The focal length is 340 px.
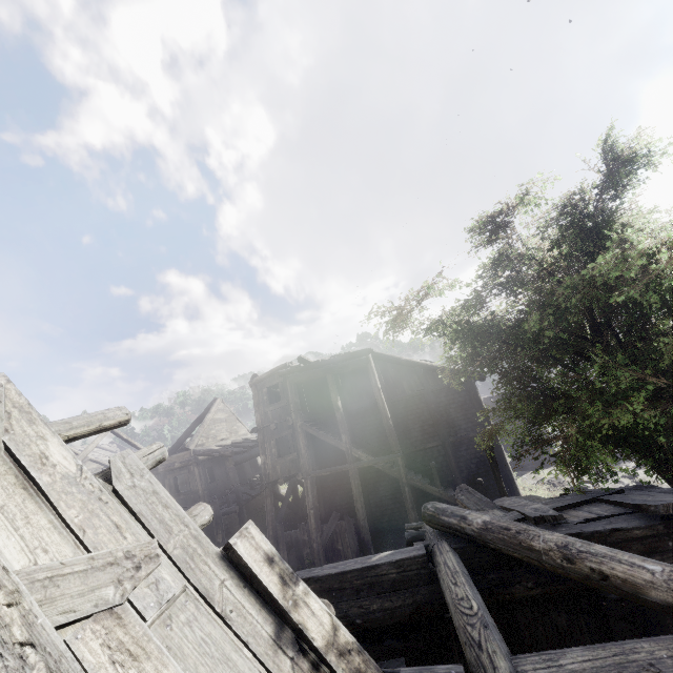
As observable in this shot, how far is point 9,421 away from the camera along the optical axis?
9.06ft

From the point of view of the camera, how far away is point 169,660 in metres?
2.15

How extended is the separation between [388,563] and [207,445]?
757 inches

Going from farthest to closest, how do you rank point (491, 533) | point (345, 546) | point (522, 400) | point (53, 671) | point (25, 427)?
1. point (345, 546)
2. point (522, 400)
3. point (491, 533)
4. point (25, 427)
5. point (53, 671)

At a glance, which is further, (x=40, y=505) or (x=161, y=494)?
(x=161, y=494)

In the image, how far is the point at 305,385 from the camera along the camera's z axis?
808 inches

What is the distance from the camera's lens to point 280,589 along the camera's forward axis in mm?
2947

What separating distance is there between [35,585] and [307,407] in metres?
18.4

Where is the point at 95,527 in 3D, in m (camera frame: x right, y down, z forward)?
(-1.80, 1.42, 2.51)

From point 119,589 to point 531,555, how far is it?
14.8 feet

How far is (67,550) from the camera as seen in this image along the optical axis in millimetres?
2309

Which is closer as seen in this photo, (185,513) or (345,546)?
(185,513)

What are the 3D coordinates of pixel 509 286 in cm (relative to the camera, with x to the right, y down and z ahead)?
(549, -159, 1068)

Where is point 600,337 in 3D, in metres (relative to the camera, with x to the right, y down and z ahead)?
(6.96, 0.01, 8.86)

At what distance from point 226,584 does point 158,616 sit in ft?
1.85

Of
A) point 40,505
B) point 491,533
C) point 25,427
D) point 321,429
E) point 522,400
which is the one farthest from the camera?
point 321,429

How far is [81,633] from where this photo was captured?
1.98 meters

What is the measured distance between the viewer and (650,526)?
4.82 meters

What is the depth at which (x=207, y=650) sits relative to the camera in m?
2.33

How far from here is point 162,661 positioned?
2.12 meters

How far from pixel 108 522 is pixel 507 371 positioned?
11909 millimetres

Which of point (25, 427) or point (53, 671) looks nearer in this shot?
point (53, 671)

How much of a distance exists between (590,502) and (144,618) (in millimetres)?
7214
